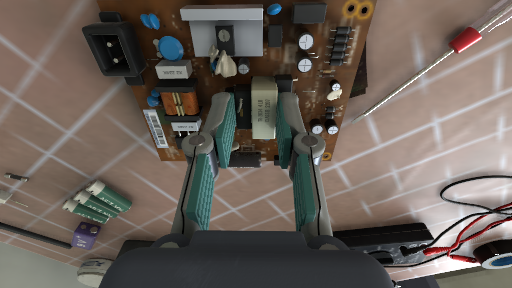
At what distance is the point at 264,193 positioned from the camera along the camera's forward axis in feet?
0.82

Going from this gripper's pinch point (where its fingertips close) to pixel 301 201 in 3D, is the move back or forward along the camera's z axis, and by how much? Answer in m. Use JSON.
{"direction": "back", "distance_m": 0.053}

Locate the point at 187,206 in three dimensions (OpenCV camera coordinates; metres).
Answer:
(-0.025, 0.023, 0.079)

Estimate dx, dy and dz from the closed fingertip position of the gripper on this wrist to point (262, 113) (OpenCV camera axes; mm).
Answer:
(5, -5, 3)

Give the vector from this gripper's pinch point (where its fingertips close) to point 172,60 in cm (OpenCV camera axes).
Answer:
(-4.9, -3.6, -0.6)

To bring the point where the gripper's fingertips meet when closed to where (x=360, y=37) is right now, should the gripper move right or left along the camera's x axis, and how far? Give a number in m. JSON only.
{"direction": "right", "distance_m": 0.062}

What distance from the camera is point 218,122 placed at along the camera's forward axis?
0.11 metres

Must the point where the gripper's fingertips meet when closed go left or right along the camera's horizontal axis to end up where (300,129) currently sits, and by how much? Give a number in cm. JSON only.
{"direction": "right", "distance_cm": 2.3}

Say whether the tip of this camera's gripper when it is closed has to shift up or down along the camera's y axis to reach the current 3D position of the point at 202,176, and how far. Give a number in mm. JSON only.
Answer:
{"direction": "down", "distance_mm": 27}

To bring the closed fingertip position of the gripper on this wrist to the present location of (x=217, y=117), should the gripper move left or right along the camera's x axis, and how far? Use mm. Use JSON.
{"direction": "left", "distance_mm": 20}

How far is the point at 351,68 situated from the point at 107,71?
0.486 feet

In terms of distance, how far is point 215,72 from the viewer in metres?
0.13

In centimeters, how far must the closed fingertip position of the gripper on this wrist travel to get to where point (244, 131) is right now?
3.7

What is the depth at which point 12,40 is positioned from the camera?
0.489 ft

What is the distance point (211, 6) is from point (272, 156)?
4.63 inches

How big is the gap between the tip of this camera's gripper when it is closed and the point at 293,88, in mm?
37

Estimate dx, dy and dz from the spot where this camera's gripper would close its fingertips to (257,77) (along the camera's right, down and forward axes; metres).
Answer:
(0.002, -0.030, 0.008)

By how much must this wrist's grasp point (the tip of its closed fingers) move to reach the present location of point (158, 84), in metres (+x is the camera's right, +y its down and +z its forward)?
(-0.060, -0.023, 0.000)

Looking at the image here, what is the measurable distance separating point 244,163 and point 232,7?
107 mm

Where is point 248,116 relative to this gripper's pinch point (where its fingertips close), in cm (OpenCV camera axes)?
(-0.4, -0.5, 1.1)
